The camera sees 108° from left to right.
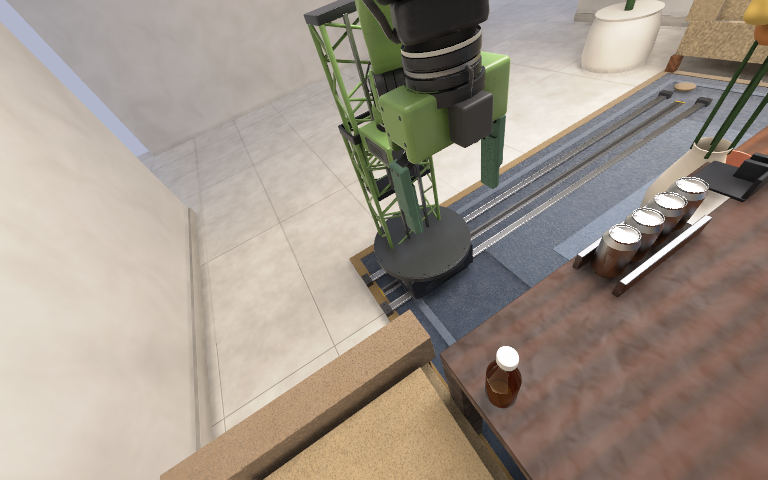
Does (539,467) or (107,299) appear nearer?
(539,467)

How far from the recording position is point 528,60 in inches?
123.03

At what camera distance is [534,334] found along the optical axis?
52.0 centimetres

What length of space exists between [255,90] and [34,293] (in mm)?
4060

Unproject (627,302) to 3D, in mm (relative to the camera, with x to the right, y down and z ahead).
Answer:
(445, 114, 518)

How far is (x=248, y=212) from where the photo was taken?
8.094 ft

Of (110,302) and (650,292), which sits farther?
(110,302)

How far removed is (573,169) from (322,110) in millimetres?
2952

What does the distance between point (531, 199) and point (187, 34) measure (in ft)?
14.440

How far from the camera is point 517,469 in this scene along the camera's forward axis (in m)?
0.964

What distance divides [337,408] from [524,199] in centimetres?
159.3

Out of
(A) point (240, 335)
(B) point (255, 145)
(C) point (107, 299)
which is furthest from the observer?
(B) point (255, 145)

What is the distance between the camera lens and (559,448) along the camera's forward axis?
41.0cm

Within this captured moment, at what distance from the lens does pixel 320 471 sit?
2.144 feet

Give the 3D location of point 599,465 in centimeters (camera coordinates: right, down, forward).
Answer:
(29.6, 31.0, 38.9)

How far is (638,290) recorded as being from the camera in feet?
1.728

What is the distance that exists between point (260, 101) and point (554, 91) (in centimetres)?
387.9

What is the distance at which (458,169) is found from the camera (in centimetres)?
215.5

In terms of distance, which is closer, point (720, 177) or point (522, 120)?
point (720, 177)

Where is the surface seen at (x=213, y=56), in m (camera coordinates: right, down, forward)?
(-2.241, -2.412, 3.726)

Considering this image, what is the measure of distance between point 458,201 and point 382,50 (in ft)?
4.254

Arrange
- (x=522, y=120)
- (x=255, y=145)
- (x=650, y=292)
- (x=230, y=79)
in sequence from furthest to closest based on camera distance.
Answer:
(x=230, y=79) → (x=255, y=145) → (x=522, y=120) → (x=650, y=292)

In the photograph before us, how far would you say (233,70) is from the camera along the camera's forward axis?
12.822 ft
